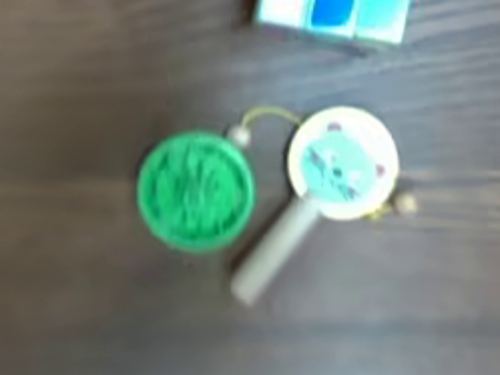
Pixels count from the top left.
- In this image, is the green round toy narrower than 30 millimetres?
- No.
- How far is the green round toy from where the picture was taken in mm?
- 286 millimetres.
